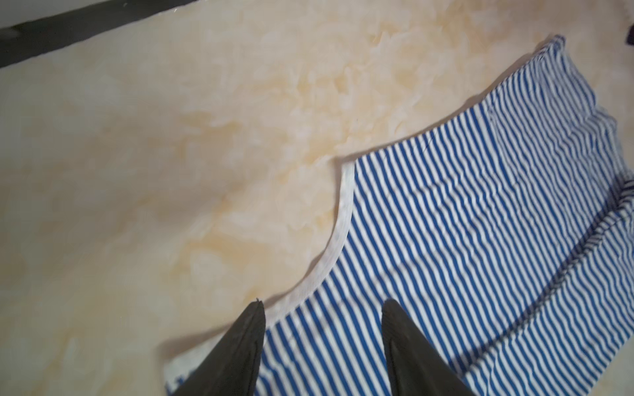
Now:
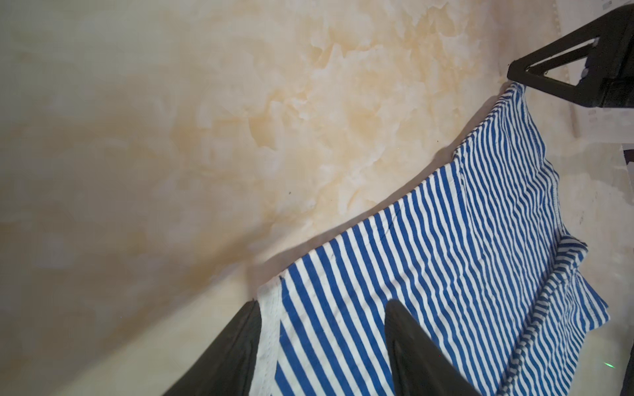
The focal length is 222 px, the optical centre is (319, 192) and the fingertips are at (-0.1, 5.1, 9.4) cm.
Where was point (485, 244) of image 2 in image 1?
[520, 173]
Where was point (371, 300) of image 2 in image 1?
[413, 193]
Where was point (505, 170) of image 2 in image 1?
[542, 114]
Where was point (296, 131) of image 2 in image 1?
[360, 84]
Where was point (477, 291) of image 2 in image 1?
[512, 210]
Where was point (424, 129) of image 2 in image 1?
[455, 82]
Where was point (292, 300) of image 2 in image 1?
[360, 180]
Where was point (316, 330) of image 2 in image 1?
[376, 203]
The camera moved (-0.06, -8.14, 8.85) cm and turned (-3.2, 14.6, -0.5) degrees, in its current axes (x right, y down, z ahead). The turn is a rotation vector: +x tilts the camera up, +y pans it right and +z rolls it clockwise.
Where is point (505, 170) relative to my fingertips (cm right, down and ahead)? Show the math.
In image 1: (542, 114)
Lens distortion: small, but non-square pixels can throw off triangulation
Depth ≈ 23.8 cm
Right of the camera ≈ 19.9 cm
Down from the camera ≈ -2.2 cm
Offset = (right, down, depth) - fingertips = (19.9, -2.2, 23.8) - (-0.1, 5.1, 9.4) = (20.0, -7.3, 14.4) cm
Between the fingers? no
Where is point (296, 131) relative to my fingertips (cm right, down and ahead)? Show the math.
In image 1: (360, 84)
Lens distortion: small, but non-square pixels can throw off triangulation
Depth ≈ 13.9 cm
Right of the camera ≈ -1.5 cm
Down from the camera ≈ -3.5 cm
Offset = (right, down, depth) - fingertips = (-1.5, -3.5, 13.9) - (-0.1, 5.1, 9.4) = (-1.4, -8.6, 4.5) cm
Between the fingers? no
